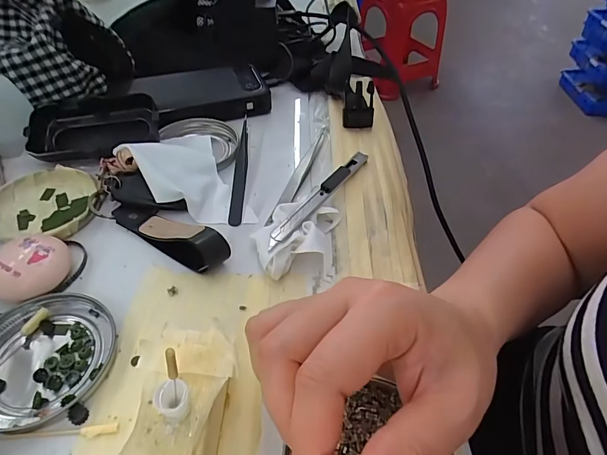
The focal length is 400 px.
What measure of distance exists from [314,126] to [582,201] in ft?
0.780

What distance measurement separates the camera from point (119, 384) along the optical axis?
0.219 m

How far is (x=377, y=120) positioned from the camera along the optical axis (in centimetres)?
39.3

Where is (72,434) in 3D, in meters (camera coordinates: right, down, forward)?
(-0.116, 0.104, 0.199)

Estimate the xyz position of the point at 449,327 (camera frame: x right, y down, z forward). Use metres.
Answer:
(0.059, 0.040, 0.159)

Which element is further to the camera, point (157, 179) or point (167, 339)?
point (157, 179)

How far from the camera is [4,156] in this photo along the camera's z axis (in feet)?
1.158

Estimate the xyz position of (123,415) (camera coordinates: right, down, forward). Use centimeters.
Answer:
(-9.5, 9.9, 20.8)

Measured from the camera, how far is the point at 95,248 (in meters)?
0.283

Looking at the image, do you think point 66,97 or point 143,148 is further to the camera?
point 66,97

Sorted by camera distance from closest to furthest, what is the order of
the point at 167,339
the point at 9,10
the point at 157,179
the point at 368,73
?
the point at 167,339
the point at 157,179
the point at 9,10
the point at 368,73

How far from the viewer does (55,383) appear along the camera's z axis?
0.216m

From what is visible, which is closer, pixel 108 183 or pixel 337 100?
pixel 108 183

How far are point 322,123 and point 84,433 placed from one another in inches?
12.73

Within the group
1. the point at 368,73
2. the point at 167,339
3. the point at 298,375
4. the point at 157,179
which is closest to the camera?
the point at 298,375

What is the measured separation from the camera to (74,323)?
243mm

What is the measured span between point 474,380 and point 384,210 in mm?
176

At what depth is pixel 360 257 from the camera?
0.284 meters

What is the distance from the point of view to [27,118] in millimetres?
348

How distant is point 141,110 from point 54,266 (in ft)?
0.552

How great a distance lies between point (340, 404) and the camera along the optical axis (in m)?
0.133

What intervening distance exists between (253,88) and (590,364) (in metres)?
0.352

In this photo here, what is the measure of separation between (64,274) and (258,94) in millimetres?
244
